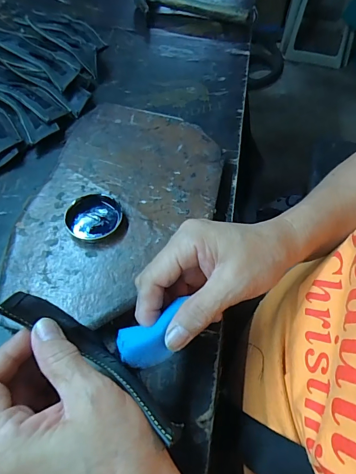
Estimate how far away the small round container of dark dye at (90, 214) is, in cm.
33.0
